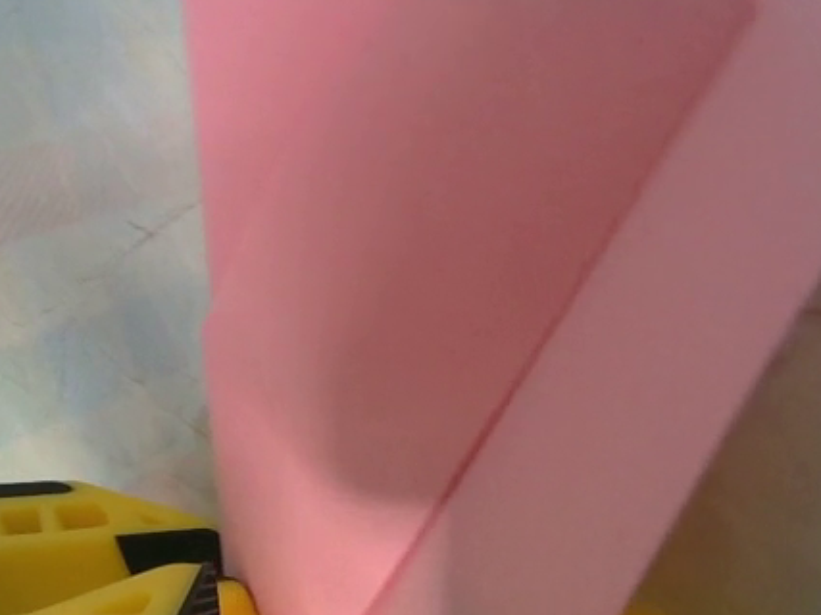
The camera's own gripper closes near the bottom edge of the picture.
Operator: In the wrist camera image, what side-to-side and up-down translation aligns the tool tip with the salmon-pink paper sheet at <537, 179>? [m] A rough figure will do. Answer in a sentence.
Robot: Shift 0.02 m right and 0.05 m up.
